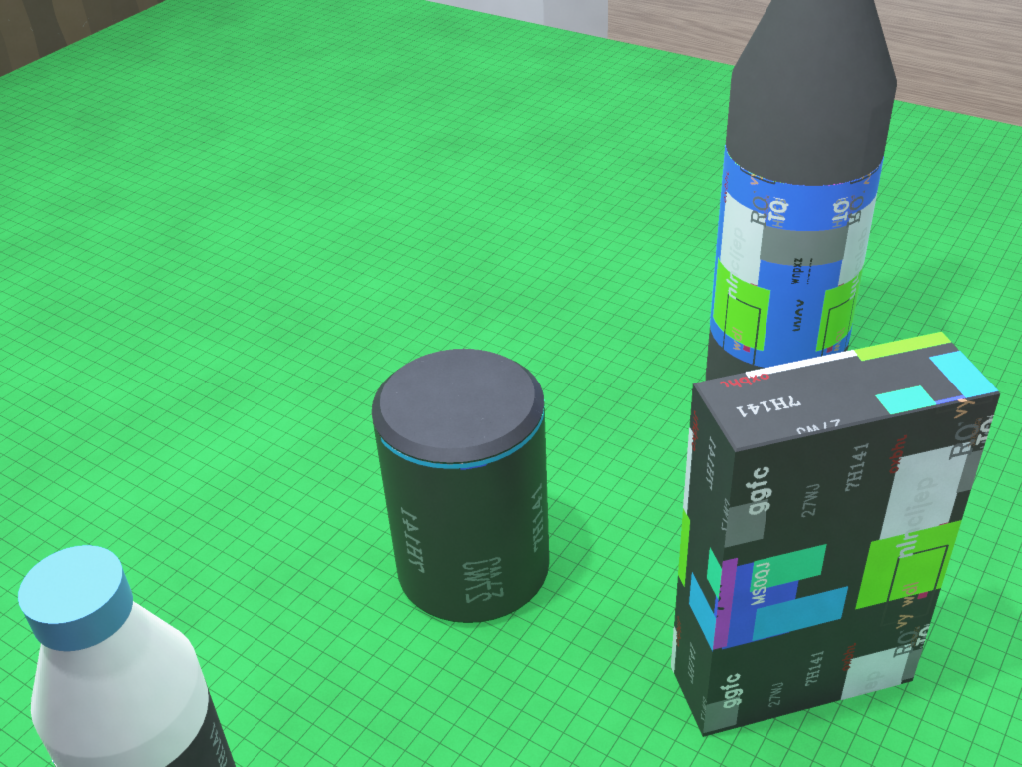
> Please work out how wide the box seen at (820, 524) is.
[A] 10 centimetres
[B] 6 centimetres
A
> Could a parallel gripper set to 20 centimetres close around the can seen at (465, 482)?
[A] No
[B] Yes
B
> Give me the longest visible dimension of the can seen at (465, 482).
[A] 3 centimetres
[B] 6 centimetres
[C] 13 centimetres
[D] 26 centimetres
C
